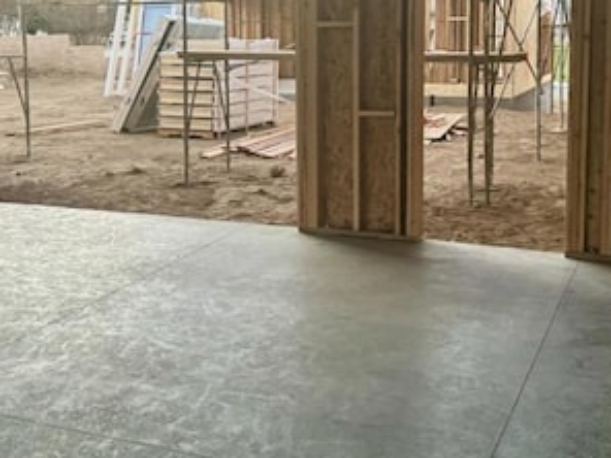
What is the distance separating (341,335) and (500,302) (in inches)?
41.7

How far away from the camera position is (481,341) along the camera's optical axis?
14.3ft

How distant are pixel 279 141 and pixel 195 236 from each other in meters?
5.74

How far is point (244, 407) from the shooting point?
359cm

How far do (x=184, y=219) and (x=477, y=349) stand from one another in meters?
3.33

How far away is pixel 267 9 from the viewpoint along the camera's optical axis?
21111mm

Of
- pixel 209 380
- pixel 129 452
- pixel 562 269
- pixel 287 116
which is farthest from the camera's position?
pixel 287 116

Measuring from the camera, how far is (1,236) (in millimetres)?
6459

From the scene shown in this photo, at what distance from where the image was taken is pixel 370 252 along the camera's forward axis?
601 centimetres

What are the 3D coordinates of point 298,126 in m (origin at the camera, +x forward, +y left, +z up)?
(6.42, 0.06, 0.75)

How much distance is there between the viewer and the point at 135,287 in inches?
205

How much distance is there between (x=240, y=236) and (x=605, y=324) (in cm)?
272

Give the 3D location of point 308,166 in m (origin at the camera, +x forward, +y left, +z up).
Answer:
(6.47, -0.02, 0.47)

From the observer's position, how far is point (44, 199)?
8395 mm

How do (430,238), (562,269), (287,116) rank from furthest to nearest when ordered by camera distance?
(287,116) > (430,238) > (562,269)

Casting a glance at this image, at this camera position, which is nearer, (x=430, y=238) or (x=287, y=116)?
(x=430, y=238)

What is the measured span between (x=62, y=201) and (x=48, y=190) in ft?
1.92

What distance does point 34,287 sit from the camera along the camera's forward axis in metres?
5.19

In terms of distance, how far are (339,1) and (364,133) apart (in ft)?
3.14

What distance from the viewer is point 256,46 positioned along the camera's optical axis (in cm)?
1304

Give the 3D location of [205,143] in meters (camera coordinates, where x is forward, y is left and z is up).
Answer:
(12.36, 1.42, 1.21)

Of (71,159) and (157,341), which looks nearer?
(157,341)

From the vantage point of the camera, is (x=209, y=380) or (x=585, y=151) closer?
(x=209, y=380)
